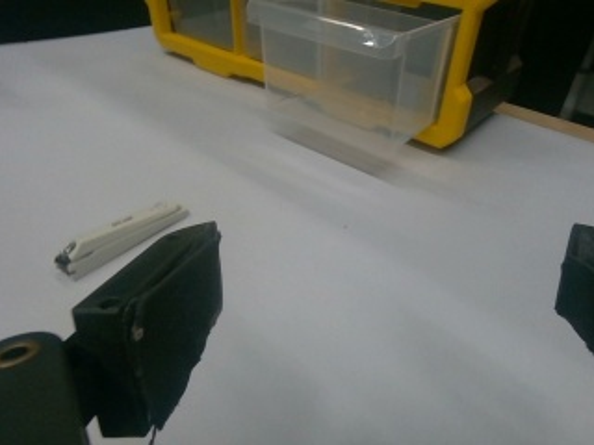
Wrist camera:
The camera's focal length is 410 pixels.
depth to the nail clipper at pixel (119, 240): 21 centimetres
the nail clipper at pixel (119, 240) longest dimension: 7 centimetres
